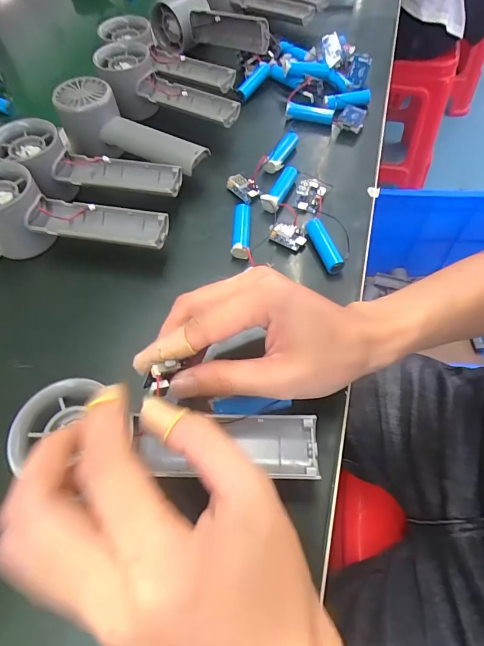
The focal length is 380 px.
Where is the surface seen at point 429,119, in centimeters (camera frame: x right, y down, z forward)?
(57.2, -62.1, 115.4)

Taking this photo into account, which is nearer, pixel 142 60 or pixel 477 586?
pixel 477 586

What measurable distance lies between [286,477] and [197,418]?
2.78 inches

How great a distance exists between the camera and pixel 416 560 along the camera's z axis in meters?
0.38

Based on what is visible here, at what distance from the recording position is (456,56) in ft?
3.27

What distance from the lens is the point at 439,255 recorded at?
3.451 feet

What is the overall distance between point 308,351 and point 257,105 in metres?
0.34

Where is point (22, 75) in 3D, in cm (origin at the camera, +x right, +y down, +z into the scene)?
(-67.5, -76.0, 116.5)

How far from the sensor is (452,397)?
417 mm

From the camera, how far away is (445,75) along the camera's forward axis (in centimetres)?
104.5

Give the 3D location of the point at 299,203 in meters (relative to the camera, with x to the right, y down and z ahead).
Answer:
(0.051, -0.106, 0.339)

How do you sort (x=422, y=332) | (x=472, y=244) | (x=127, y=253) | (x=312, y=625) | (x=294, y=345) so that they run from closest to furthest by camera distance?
(x=312, y=625), (x=294, y=345), (x=422, y=332), (x=127, y=253), (x=472, y=244)

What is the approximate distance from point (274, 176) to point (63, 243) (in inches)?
7.93

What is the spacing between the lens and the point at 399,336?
23.3cm

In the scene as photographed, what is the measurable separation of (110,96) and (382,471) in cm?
47.5

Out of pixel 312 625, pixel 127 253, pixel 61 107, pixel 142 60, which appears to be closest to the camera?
pixel 312 625

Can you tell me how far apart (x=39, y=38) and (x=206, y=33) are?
2.899 feet

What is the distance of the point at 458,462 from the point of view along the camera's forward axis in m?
0.37

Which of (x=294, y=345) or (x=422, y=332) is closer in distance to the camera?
(x=294, y=345)

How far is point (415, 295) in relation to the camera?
0.27 meters

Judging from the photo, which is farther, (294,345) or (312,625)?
(294,345)

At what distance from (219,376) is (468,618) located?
0.33 meters

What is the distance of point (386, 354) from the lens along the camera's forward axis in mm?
230
